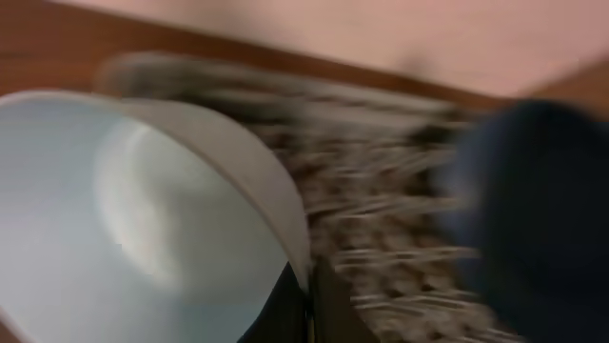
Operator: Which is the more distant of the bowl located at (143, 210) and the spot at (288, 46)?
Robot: The spot at (288, 46).
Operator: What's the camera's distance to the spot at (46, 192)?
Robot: 12.4 centimetres.
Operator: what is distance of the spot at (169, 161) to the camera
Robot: 13.8 centimetres.
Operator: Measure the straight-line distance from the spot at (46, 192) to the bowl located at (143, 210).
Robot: 3.7 centimetres.
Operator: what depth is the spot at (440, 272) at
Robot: 39.8 centimetres.
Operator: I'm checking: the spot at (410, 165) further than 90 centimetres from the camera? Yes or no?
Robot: No.
